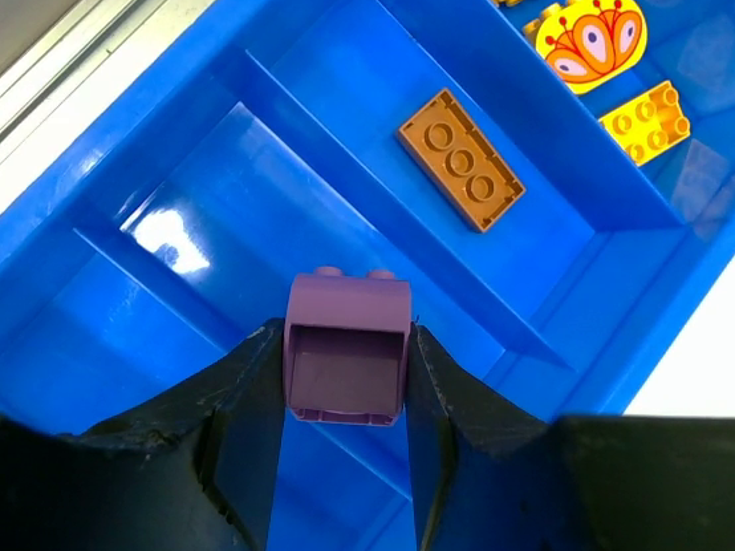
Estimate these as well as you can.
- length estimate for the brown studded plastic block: 0.064 m
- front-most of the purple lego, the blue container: the purple lego
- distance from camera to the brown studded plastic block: 0.250 m
